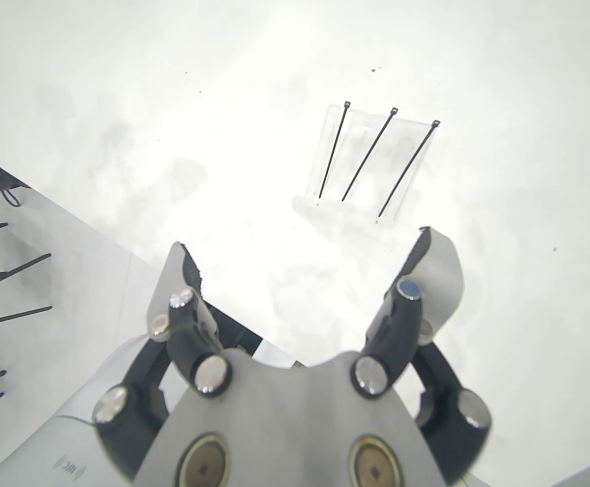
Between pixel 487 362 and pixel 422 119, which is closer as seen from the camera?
pixel 422 119

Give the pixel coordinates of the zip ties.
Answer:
(368, 154)

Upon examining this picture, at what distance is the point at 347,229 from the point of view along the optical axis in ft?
0.80

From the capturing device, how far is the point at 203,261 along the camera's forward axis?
0.31 metres

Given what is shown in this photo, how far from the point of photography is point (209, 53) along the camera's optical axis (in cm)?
23.3

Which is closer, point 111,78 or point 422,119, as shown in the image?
point 422,119

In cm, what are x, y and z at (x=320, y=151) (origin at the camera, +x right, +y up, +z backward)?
(1.6, 8.8, -23.0)

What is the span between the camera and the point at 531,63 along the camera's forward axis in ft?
0.55

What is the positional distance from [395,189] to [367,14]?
6.34 inches

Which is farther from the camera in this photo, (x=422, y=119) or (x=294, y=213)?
(x=294, y=213)

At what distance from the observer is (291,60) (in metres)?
0.21

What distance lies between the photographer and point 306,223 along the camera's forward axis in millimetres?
253

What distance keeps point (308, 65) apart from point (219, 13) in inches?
4.47

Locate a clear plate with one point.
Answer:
[359, 134]

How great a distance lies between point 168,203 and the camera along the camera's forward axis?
0.989 feet

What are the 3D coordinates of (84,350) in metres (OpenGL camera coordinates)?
(-1.938, -1.054, -1.776)

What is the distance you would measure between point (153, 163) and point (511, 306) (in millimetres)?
478

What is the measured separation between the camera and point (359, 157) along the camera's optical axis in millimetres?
221

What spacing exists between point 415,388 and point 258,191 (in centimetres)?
32.3
